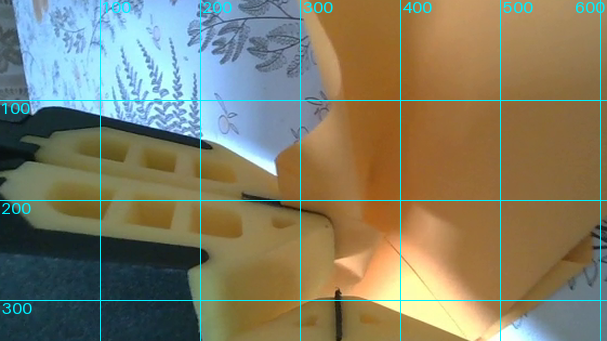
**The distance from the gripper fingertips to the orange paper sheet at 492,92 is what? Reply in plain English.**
Straight-line range from the fingertips to the orange paper sheet at 492,92: 2.3 inches.

